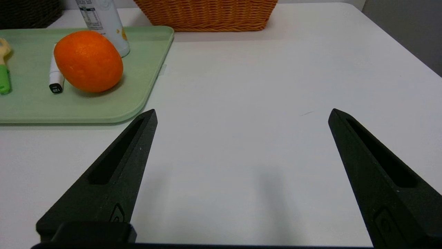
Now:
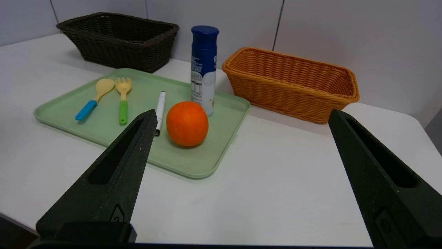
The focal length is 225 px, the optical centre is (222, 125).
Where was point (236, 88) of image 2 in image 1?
[149, 14]
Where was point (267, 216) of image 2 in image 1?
[218, 133]
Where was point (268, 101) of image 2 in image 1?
[193, 20]
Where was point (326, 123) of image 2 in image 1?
[263, 28]
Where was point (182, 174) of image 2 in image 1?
[102, 122]
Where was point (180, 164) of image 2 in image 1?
[98, 113]
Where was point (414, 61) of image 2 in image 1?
out of view
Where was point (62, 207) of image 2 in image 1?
on the gripper
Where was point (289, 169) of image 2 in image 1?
[233, 80]
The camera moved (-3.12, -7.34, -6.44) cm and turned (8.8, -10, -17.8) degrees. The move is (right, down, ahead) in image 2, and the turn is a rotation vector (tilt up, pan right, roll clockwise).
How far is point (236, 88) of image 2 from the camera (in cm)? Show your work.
Match in image 1: (149, 14)
Lens distortion: small
Corrected for the turn = (149, 14) rotated by (-8.8, 10, 17.8) degrees = (222, 47)
Parallax in y = 47 - 88 = -41 px
Pixels from centre = 47 - 125 = -78 px
Depth = (focal length * move down - pixels from centre * move ahead) / parallax = (225 * (-7.34) - (-78) * (-6.44)) / (-41) = (-1651.5 - 502.32) / (-41) = -2153.82 / (-41) = 52.5 cm
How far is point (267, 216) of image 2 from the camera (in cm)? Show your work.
Match in image 1: (218, 133)
Lens distortion: small
Corrected for the turn = (218, 133) rotated by (-8.8, 10, 17.8) degrees = (249, 172)
Parallax in y = 172 - 216 = -44 px
Pixels from centre = 172 - 125 = 47 px
Depth = (focal length * move down - pixels from centre * move ahead) / parallax = (225 * (-7.34) - 47 * (-6.44)) / (-44) = (-1651.5 - (-302.68)) / (-44) = -1348.82 / (-44) = 30.7 cm
